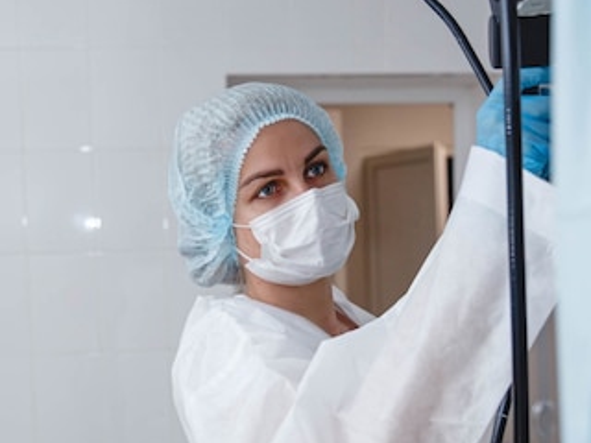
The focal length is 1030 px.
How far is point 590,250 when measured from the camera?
499 mm

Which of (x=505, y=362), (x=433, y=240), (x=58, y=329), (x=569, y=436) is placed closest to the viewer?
(x=569, y=436)

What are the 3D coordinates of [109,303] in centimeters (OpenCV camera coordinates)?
(-44, 20, 251)

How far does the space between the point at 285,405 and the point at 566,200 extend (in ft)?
2.01

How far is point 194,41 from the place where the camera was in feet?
8.29

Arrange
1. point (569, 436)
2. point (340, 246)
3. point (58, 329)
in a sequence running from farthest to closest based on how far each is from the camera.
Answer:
point (58, 329), point (340, 246), point (569, 436)

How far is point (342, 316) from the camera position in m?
1.63

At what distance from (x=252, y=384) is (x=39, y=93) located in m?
1.58

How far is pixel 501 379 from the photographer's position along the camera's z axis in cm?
93

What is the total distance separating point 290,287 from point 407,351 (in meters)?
0.59

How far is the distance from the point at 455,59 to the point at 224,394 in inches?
65.2

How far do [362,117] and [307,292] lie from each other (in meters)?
2.33

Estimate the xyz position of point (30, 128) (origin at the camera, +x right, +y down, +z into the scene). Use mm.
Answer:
(-620, -218, 2508)

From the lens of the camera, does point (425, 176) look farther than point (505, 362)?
Yes

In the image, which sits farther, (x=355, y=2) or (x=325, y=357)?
(x=355, y=2)

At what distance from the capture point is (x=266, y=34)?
254 cm

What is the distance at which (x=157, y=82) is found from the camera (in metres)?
2.52

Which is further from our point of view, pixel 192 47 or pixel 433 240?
pixel 433 240

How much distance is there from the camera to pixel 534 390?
8.16 ft

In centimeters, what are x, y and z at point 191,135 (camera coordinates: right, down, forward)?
(-15, -13, 153)

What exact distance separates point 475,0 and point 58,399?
141 cm

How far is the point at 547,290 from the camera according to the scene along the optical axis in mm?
879

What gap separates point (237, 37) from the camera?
254 centimetres
